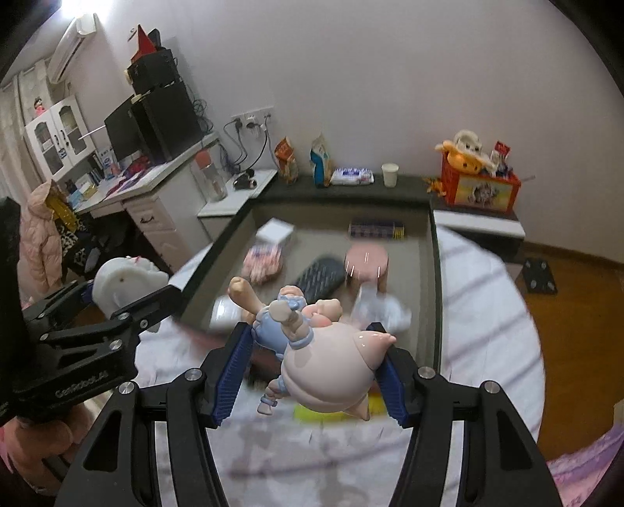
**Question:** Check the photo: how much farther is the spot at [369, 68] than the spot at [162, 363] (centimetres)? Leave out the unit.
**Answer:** 45.2

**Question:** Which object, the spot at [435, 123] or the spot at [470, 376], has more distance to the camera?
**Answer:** spot at [435, 123]

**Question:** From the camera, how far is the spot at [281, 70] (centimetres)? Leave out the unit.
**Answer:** 80.0

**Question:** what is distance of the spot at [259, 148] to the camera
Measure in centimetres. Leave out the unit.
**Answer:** 114.1

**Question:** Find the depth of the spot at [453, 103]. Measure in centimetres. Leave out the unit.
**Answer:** 69.5

